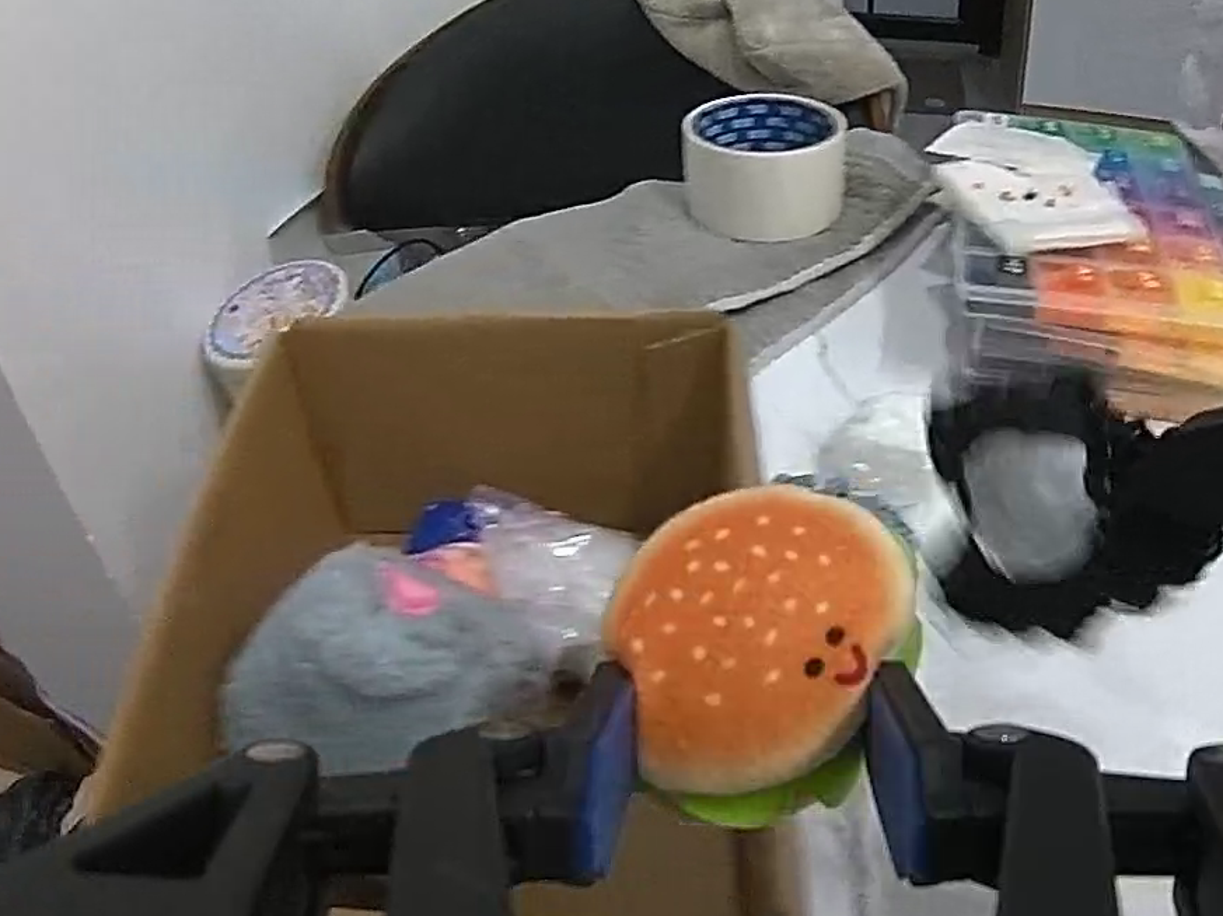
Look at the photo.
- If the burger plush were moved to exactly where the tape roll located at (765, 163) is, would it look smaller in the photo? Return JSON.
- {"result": "yes"}
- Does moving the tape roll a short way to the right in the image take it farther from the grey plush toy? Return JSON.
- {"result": "yes"}
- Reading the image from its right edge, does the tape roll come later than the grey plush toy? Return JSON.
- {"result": "no"}
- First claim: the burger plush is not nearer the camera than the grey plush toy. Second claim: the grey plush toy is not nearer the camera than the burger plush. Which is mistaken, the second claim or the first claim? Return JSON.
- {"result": "the first claim"}
